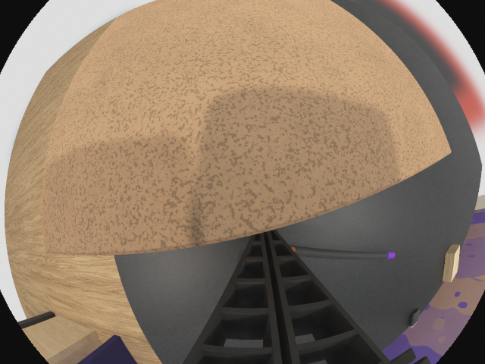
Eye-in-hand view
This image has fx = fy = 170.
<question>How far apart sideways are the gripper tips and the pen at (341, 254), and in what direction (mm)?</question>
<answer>64 millimetres right</answer>
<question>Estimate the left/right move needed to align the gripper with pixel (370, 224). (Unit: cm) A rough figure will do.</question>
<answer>10 centimetres right</answer>
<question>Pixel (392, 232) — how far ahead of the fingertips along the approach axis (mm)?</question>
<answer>around 6 millimetres</answer>
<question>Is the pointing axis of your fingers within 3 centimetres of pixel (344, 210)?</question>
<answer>nope</answer>
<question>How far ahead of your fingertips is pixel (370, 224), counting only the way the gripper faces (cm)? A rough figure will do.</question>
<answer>around 1 centimetre</answer>
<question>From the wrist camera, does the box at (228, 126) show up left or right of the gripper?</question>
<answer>left</answer>
